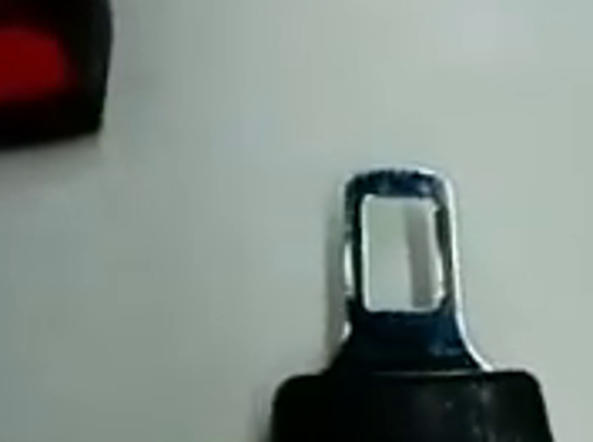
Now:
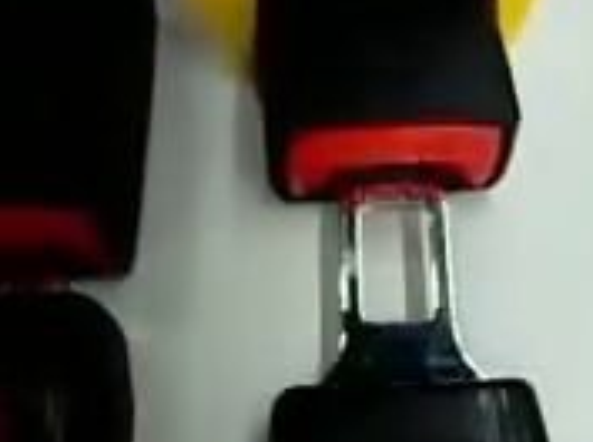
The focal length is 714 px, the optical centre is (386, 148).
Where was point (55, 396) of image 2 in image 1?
out of view
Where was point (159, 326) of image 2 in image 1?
[135, 0]
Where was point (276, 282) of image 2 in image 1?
out of view
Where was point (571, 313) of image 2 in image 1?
out of view
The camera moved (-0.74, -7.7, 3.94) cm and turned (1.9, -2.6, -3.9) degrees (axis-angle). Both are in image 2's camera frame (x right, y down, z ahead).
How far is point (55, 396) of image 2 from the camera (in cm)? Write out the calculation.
In image 1: out of view, so can't triangulate
Depth: about 11.1 cm
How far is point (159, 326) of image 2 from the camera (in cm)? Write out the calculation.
In image 1: (135, 0)
Lens distortion: too large to triangulate
Depth: about 14.7 cm
